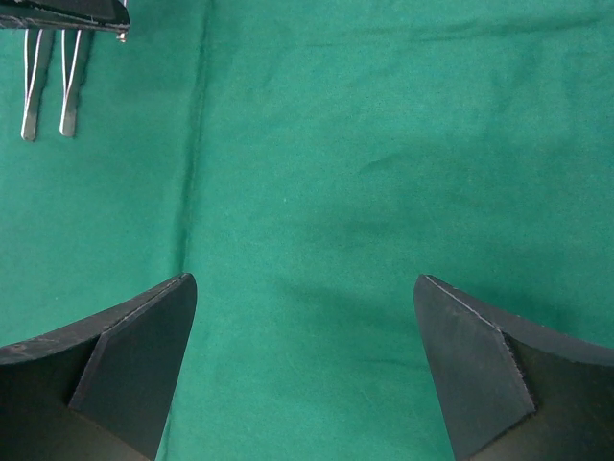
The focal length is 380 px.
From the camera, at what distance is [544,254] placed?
19.0 centimetres

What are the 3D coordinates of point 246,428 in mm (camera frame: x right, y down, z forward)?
(-38, 129, 243)

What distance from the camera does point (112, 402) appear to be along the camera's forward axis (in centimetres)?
8.8

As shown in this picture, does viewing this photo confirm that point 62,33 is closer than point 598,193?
No

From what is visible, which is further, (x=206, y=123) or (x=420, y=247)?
(x=206, y=123)

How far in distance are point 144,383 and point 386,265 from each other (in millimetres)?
145

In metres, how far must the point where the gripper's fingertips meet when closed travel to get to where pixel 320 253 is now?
0.078

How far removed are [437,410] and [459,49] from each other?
0.645ft

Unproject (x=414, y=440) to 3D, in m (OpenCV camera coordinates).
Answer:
(0.062, 0.118, 0.210)

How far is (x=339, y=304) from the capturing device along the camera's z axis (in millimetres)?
223

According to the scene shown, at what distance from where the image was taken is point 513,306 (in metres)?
0.194

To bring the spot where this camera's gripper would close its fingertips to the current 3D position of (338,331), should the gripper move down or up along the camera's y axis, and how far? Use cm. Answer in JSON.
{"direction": "down", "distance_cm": 4.2}

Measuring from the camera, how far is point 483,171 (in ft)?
0.652

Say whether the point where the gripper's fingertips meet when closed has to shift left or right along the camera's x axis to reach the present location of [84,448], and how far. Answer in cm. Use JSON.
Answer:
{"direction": "left", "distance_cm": 4.3}

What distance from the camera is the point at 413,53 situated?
8.22 inches

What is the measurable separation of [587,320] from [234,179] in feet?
0.684

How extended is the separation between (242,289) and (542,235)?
17.3cm

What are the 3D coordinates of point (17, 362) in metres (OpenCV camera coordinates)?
(-0.048, 0.022, 0.062)

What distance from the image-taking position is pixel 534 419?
0.225 feet

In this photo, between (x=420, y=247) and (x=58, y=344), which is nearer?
(x=58, y=344)

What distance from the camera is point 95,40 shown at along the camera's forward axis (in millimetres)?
276

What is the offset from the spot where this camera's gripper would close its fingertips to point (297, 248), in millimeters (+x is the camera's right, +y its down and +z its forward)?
(-1, -7, 81)

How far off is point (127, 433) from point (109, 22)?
233mm

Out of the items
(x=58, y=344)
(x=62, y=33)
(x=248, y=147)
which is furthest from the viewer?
(x=62, y=33)

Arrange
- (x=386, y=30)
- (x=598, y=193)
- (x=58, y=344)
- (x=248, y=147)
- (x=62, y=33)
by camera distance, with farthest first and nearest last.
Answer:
(x=62, y=33), (x=248, y=147), (x=386, y=30), (x=598, y=193), (x=58, y=344)

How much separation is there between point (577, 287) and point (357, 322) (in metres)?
0.113

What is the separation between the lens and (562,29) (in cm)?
18.7
